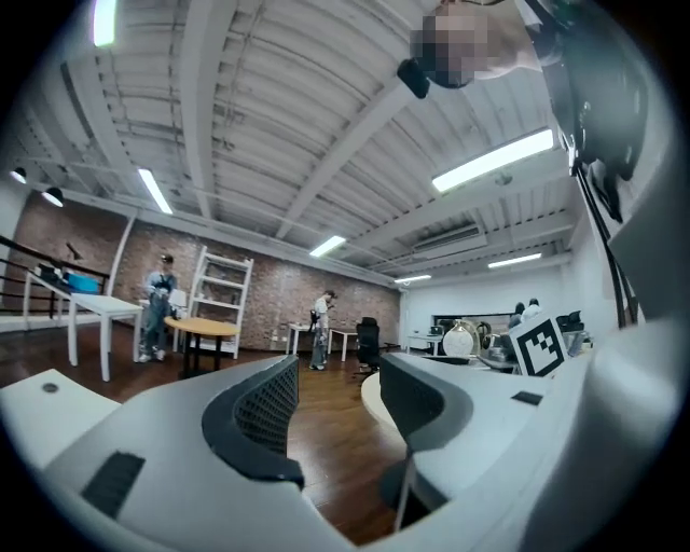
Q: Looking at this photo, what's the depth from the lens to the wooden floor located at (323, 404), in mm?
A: 1740mm
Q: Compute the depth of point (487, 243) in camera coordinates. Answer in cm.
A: 297.2cm
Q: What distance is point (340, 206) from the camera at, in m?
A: 2.907m
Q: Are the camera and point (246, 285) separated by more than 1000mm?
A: yes
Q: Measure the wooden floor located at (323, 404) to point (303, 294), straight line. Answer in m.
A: 3.062m
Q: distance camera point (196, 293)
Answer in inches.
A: 110.6in
